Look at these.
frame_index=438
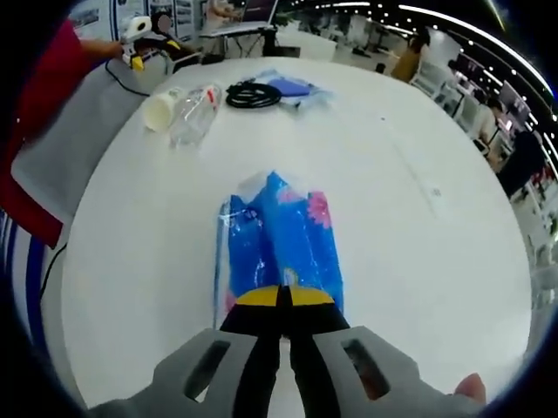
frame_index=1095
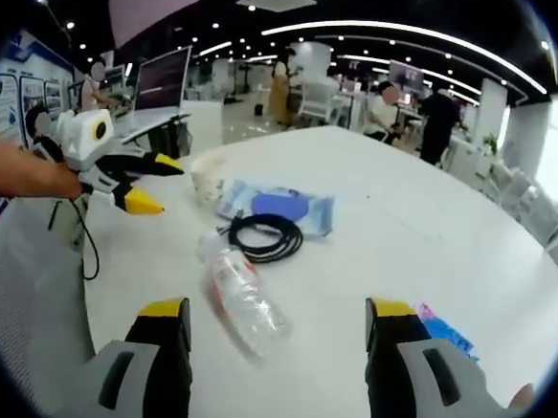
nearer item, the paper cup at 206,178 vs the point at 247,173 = the paper cup at 206,178
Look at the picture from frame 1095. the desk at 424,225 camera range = 0.37 meters
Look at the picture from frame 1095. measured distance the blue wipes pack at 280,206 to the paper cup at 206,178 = 0.15 meters
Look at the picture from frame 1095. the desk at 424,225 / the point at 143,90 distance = 1.05 meters
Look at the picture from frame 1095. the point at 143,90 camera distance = 0.59 meters
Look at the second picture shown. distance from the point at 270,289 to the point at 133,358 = 0.21 meters
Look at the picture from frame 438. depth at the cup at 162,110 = 0.23 meters
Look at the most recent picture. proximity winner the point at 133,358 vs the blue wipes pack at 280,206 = the point at 133,358
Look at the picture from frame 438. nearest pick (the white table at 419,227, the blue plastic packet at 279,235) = the blue plastic packet
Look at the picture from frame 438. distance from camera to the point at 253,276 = 0.14 meters
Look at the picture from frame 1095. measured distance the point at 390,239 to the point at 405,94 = 3.20 meters
